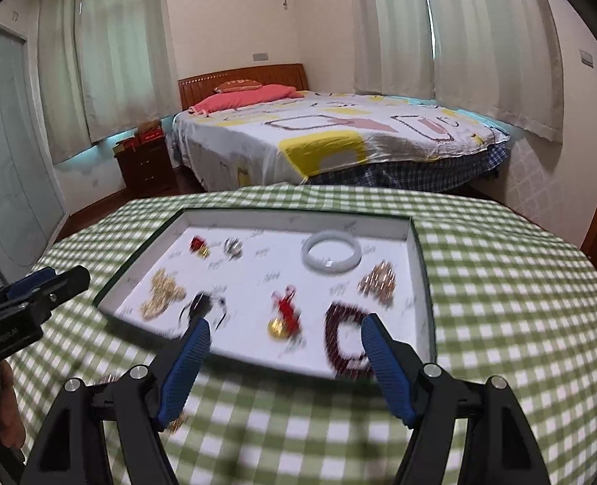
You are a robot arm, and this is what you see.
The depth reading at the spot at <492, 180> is 4.0 ft.
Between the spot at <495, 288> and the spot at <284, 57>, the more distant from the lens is the spot at <284, 57>.
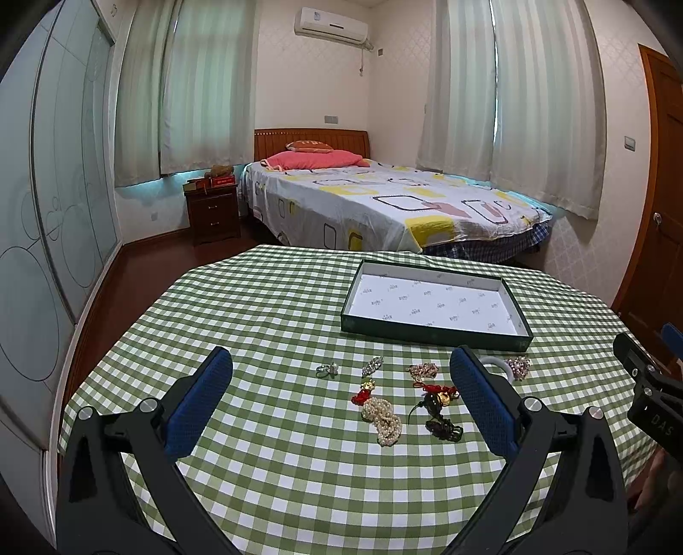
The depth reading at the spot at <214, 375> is 0.3 ft.
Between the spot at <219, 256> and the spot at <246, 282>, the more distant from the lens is the spot at <219, 256>.
